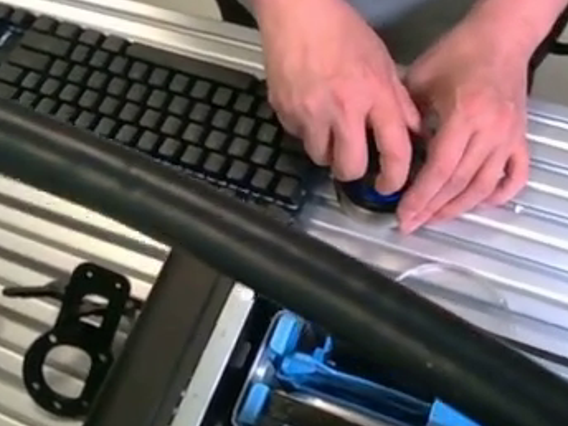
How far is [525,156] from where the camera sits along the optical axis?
1.456 ft

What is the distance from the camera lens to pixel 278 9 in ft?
1.361

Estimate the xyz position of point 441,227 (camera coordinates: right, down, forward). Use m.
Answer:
(0.116, 0.010, 0.473)

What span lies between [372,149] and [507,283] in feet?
0.438

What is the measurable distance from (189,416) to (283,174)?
24.2 centimetres

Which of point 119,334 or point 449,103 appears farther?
point 119,334

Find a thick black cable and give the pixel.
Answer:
[278, 269]

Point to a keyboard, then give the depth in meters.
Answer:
[96,94], 0.528 meters

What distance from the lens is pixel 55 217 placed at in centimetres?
52.2

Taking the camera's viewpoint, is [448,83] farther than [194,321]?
Yes

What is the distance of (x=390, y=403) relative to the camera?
0.290 m

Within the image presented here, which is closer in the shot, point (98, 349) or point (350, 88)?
point (350, 88)

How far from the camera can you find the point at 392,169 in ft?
1.376

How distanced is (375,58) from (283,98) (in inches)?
2.51

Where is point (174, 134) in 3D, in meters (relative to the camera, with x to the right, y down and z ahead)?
(-0.083, -0.060, 0.500)

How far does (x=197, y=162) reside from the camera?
0.484 metres

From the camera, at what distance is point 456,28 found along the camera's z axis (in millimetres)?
436

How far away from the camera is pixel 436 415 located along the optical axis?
10.29 inches

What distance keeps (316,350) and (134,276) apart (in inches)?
8.66
